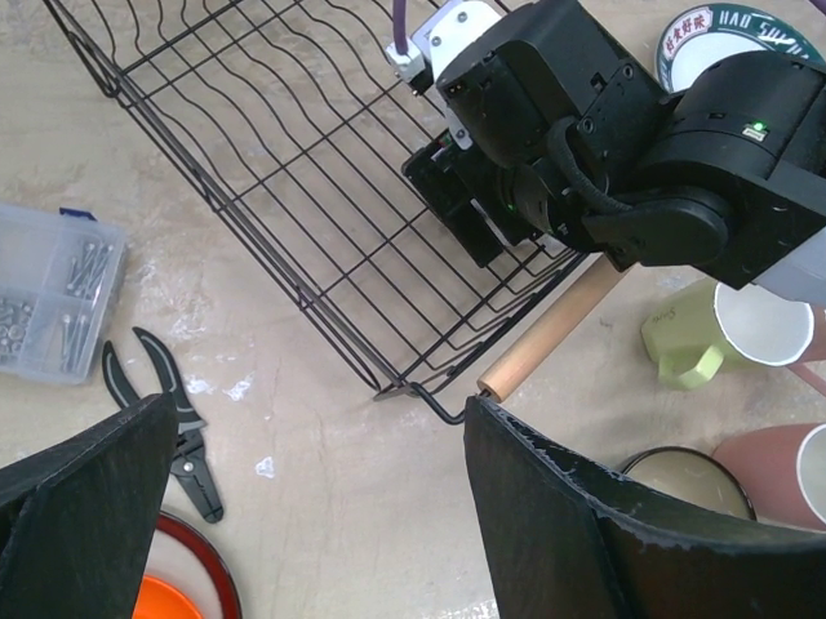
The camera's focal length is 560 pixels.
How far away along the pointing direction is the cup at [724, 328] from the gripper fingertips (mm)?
202 mm
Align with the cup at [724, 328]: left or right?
right
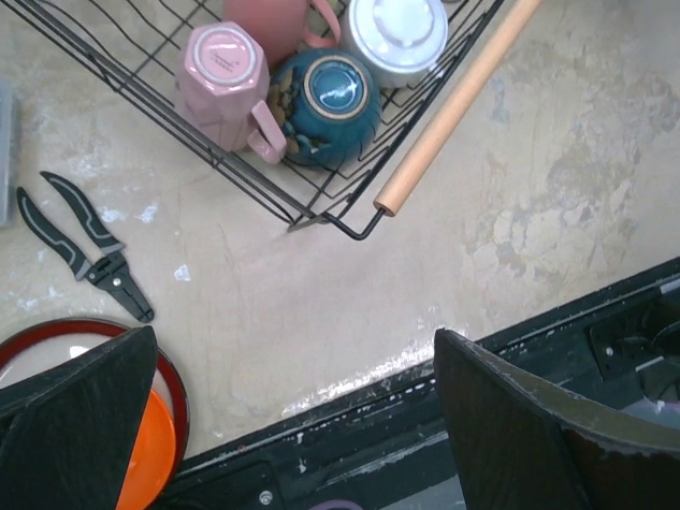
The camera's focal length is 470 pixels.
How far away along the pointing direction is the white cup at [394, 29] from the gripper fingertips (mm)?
391 mm
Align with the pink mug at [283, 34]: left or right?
left
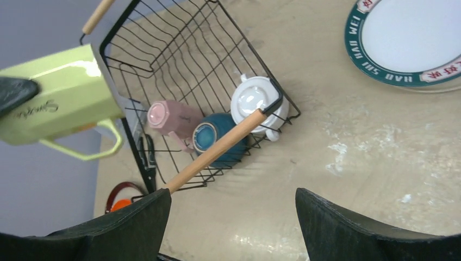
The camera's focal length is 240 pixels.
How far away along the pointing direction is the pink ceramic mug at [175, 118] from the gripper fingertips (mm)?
296 mm
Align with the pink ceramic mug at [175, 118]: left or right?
left
